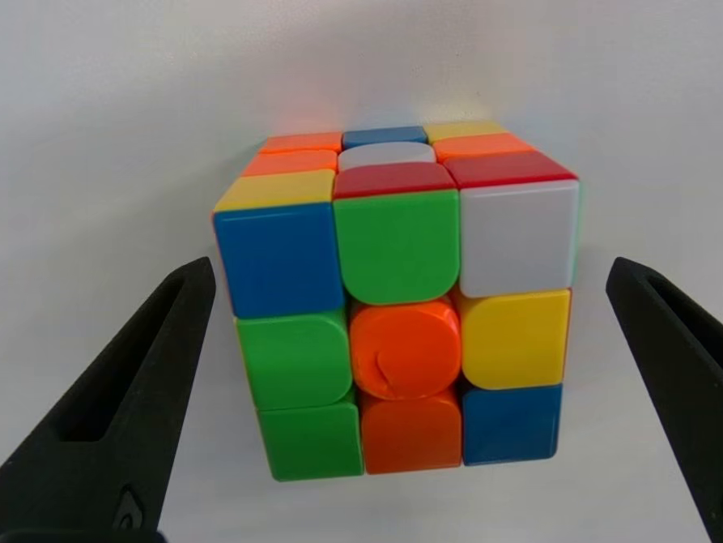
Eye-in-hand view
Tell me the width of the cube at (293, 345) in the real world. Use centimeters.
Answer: It's about 1.8 centimeters across.
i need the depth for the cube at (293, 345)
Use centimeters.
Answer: 8.8 centimeters from the camera.
